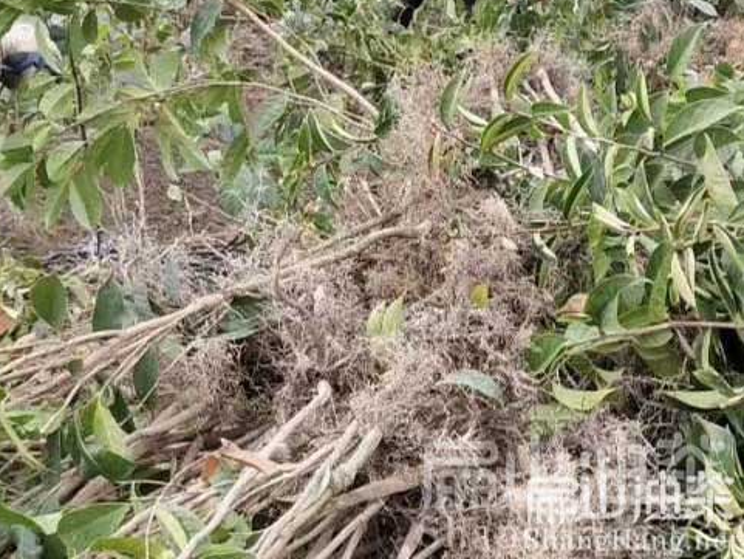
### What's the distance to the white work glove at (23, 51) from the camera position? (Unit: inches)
162.2in

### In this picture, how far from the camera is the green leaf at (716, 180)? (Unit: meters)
2.998m

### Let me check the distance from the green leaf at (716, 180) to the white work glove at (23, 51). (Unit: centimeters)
170.1cm

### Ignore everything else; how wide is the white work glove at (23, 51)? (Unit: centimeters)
11.9cm

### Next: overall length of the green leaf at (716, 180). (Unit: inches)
5.1in

